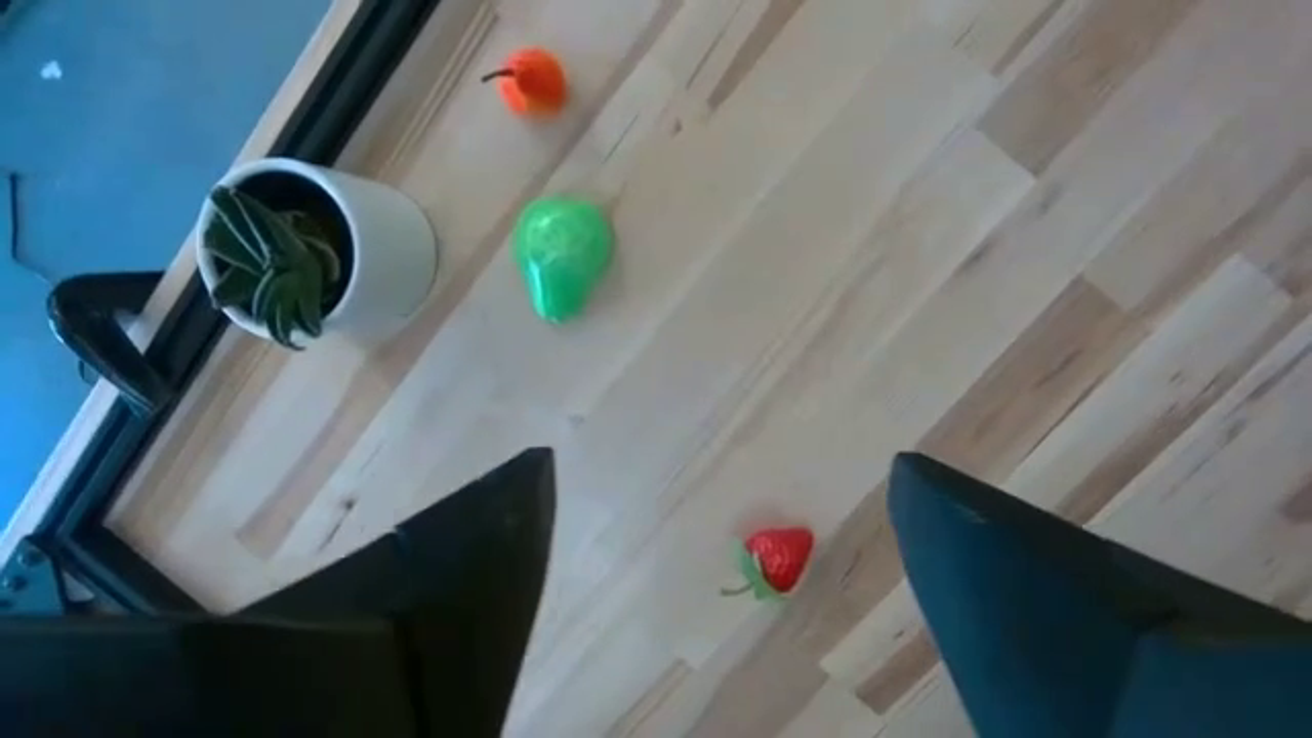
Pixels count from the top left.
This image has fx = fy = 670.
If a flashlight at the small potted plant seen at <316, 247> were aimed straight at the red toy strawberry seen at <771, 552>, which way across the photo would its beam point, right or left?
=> right
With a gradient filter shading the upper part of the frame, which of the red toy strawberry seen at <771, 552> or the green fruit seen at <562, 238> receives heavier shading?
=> the green fruit
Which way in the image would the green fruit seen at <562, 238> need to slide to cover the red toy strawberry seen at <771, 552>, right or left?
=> right
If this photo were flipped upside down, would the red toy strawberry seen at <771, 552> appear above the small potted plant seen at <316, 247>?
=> yes
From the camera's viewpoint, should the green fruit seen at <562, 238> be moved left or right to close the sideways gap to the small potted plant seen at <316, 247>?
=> left
